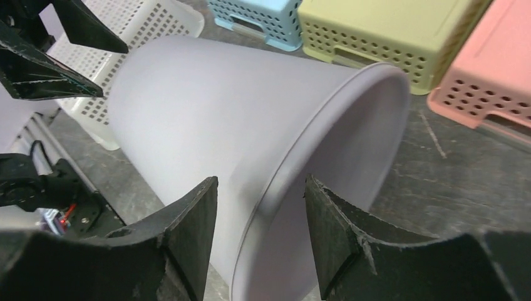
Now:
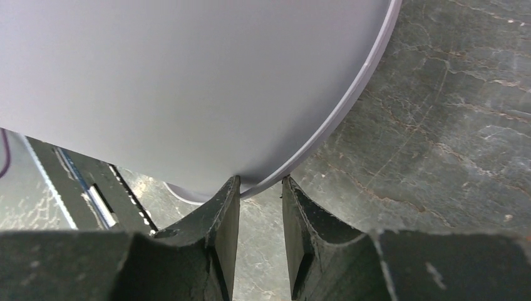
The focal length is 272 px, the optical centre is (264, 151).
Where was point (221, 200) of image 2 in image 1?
on the gripper
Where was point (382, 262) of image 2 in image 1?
on the gripper
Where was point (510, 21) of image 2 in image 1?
[422, 147]
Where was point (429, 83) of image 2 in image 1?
[389, 182]
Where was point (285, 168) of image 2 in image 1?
moved
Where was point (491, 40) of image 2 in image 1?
[416, 157]
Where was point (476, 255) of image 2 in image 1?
on the gripper
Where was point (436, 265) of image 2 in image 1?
on the gripper
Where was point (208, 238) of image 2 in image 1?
on the gripper
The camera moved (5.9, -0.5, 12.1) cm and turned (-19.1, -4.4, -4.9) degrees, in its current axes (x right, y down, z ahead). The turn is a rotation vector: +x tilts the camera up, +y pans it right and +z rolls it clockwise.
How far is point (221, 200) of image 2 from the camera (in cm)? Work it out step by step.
Same point in image 1: it moves with the camera, so can't triangulate
Estimated depth ≈ 10.6 cm
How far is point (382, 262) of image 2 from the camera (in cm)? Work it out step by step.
Same point in image 1: it moves with the camera, so can't triangulate
Estimated depth ≈ 3.2 cm
